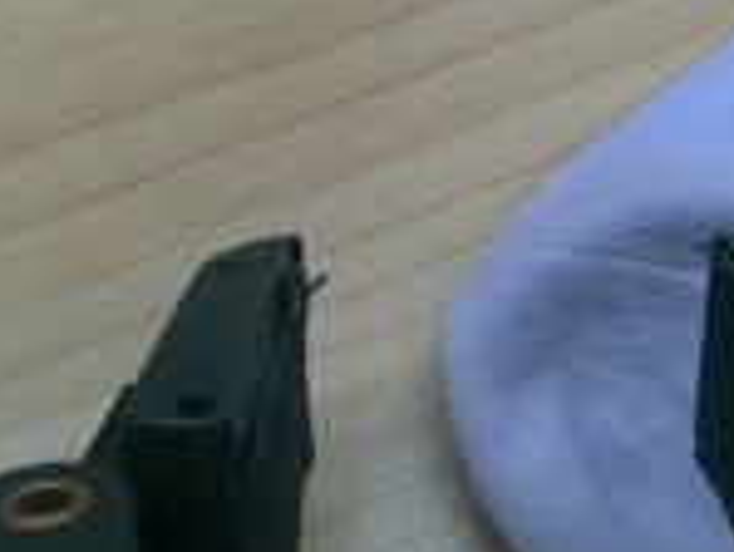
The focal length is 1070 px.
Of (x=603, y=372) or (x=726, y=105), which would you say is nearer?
(x=603, y=372)

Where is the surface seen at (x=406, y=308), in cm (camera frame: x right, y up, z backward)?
(0.5, -0.4, -13.2)

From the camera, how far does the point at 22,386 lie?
0.128m

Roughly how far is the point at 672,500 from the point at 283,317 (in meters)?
0.047

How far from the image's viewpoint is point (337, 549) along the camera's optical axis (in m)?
0.119

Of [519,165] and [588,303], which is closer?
[588,303]

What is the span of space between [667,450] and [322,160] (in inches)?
2.38

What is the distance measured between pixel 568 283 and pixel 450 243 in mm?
26

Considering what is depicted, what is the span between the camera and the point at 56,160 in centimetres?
14.2

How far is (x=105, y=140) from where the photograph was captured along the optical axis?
144mm

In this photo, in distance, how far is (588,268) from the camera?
4.25 inches

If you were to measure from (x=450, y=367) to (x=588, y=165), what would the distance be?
0.037 meters

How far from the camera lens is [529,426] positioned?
11.5cm

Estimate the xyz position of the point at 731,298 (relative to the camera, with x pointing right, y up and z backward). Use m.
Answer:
(0.031, -0.002, -0.090)

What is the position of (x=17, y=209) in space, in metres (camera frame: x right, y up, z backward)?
(-0.045, 0.009, -0.139)

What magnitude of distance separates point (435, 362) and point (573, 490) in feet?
0.079

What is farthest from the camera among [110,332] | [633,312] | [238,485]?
[110,332]

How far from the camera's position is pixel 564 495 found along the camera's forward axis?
0.368 feet

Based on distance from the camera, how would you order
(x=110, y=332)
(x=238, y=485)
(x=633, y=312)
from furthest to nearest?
(x=110, y=332), (x=633, y=312), (x=238, y=485)

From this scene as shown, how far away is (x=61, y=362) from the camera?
129 millimetres

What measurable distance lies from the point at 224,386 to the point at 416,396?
0.054 metres

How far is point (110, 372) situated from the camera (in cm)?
12.9

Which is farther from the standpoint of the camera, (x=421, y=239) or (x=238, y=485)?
(x=421, y=239)
